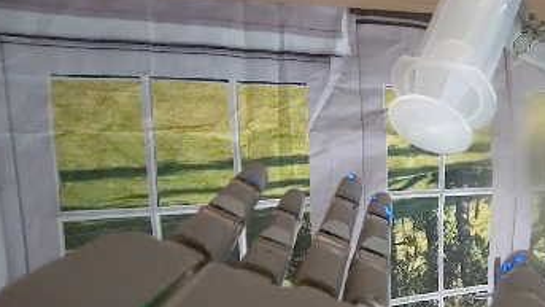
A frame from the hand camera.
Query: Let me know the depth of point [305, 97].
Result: About 654 millimeters
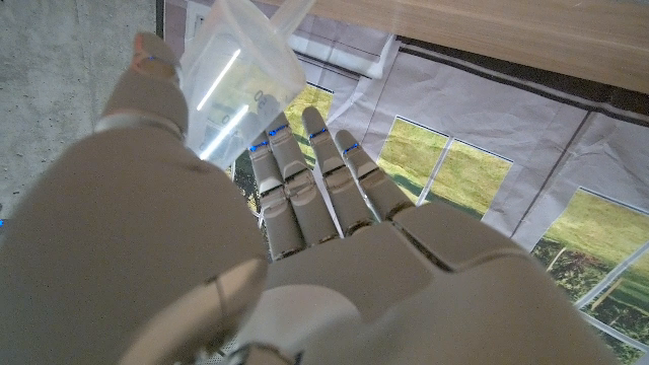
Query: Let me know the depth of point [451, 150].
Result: About 451 millimeters
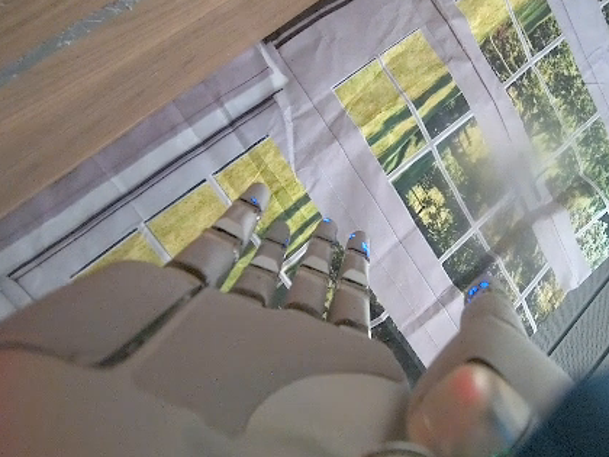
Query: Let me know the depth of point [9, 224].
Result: About 547 millimeters
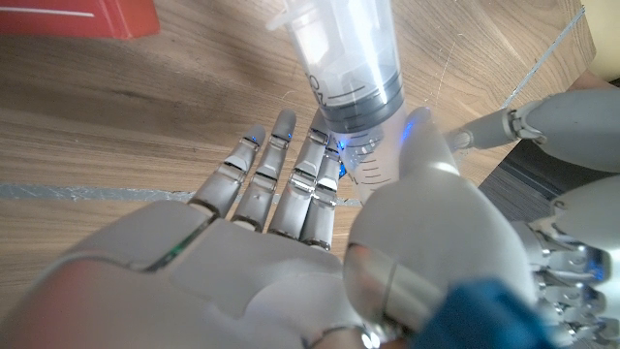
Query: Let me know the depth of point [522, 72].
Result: About 431 millimeters
